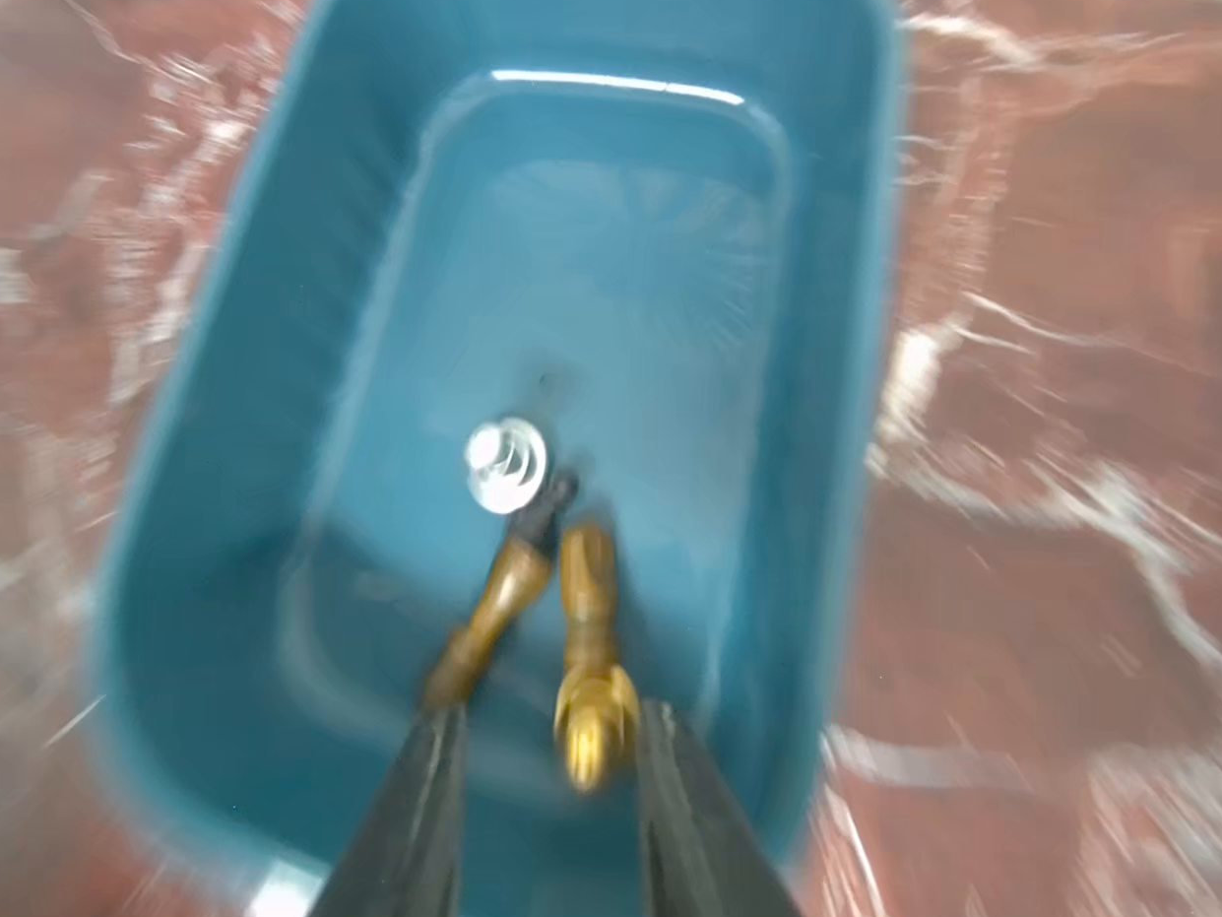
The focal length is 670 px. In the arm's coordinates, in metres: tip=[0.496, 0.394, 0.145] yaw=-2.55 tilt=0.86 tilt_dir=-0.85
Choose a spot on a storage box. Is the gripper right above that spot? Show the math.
Storage box: at (271, 353)
Where the gripper would land: (594, 704)
Gap right in the picture ≈ -0.092 m
Gap up in the picture ≈ 0.087 m
Picture right, in the arm's axes = (cos(yaw), sin(yaw)) = (cos(-2.55), sin(-2.55)) = (-0.830, -0.558)
Picture up, in the arm's axes = (-sin(yaw), cos(yaw)) = (0.558, -0.830)
Move = gap right × picture right + gap up × picture up = -0.092 × (-0.830, -0.558) + 0.087 × (0.558, -0.830) = (0.125, -0.021) m
New position = tip + move = (0.496, 0.394) + (0.125, -0.021) = (0.621, 0.373) m
Distance to move = √(0.125² + (-0.021)²) = 0.127 m
Lined up (within 0.02 m)? 0.127 ≥ 0.02, so no
